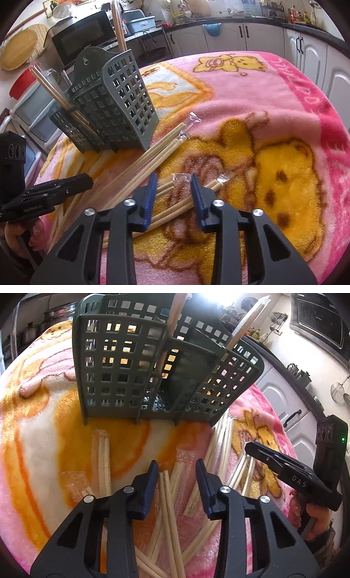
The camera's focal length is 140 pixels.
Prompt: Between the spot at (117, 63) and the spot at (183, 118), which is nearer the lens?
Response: spot at (117, 63)

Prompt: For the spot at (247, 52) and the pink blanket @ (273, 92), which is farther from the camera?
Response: spot at (247, 52)

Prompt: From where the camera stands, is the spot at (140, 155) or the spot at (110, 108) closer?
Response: spot at (110, 108)

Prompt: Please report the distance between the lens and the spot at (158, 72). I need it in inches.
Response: 15.5

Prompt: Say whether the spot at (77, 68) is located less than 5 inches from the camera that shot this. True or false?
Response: False

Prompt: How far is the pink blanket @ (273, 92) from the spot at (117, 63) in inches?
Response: 9.7

